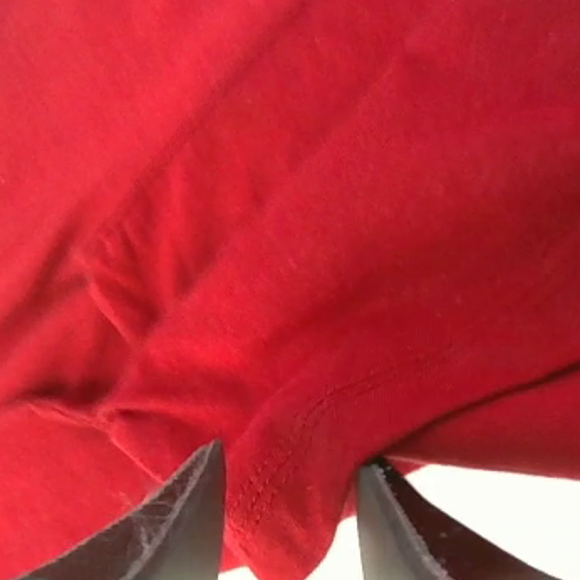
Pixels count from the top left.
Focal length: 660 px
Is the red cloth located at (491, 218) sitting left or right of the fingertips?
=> right
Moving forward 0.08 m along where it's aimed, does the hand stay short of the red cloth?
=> no
